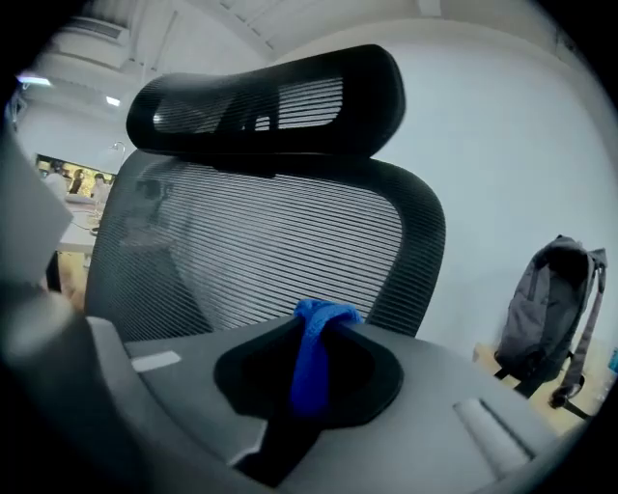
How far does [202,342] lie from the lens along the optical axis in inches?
2.11

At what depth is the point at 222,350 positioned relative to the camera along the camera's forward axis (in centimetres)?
5.1

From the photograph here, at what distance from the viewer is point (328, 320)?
9.7 centimetres

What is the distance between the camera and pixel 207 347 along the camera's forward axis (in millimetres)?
50

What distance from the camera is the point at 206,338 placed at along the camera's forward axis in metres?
0.058

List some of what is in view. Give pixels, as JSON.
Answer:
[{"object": "blue cloth", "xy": [312, 362]}, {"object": "grey backpack", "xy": [556, 290]}]

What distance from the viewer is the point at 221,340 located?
60mm

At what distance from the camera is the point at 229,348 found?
0.054 m

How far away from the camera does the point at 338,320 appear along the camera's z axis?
0.099m
